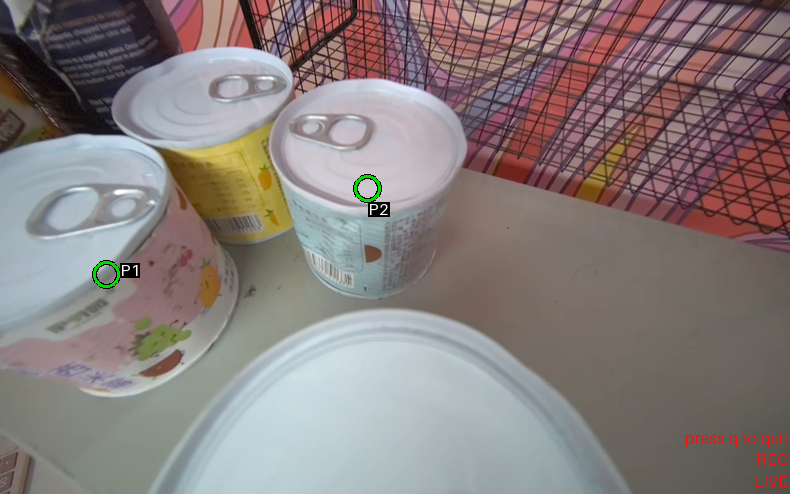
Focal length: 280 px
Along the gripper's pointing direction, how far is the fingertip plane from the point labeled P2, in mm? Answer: 32mm ahead.
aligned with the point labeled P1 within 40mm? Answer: no
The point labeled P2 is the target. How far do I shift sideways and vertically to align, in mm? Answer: Move the gripper 2mm to the left and 61mm up.
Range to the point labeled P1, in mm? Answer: Roughly 76mm from the viewpoint.
